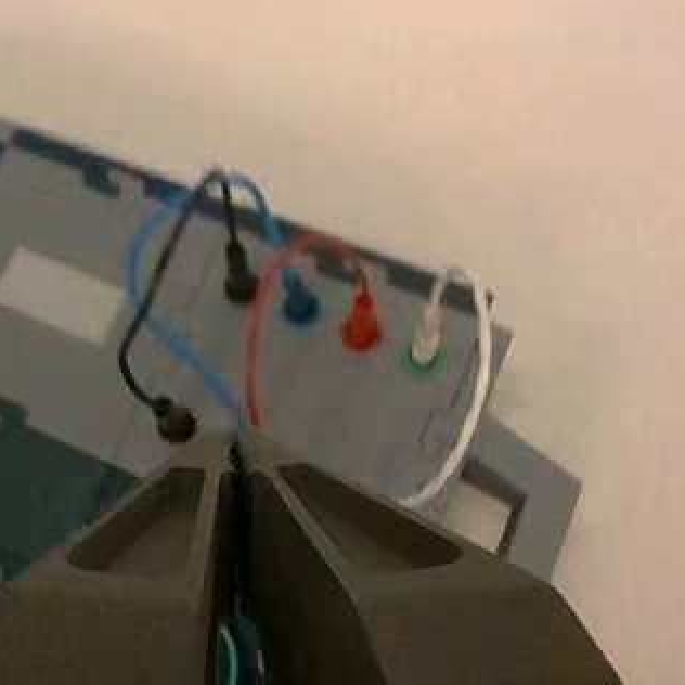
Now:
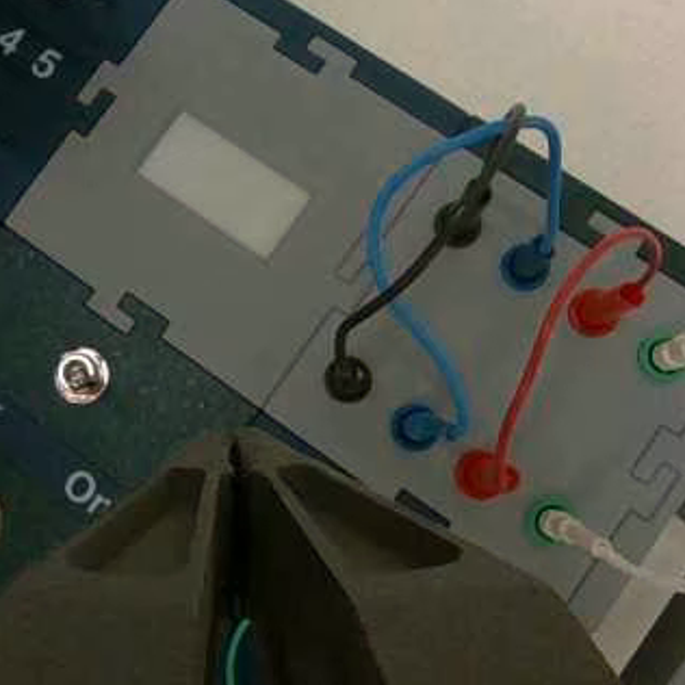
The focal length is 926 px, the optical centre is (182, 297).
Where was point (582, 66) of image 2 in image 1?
[357, 163]
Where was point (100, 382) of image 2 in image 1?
out of view
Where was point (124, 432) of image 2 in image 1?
[4, 508]
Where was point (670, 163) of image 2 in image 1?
[443, 224]
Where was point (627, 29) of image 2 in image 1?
[387, 129]
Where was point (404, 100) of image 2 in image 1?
[186, 204]
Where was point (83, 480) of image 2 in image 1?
out of view
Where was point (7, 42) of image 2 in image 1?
out of view
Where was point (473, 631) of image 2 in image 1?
on the gripper
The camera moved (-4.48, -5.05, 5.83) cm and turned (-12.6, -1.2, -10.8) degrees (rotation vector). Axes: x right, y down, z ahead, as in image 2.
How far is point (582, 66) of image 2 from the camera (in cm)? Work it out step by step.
In image 1: (357, 163)
Lens distortion: small
Corrected for the turn = (357, 163) rotated by (12.6, 1.2, 10.8) degrees = (431, -15)
Disparity in x = 431 - 582 = -151 px
Pixels from centre = 431 - 182 = 249 px
Depth = (focal length · move right - pixels from centre · move ahead) / disparity = (926 · (-4.48) - 249 · 5.83) / (-151) = (-4148.48 - 1451.67) / (-151) = -5600.15 / (-151) = 37.1 cm
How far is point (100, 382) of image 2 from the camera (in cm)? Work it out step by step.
In image 1: out of view, so can't triangulate
Depth by eye ≈ 27.6 cm
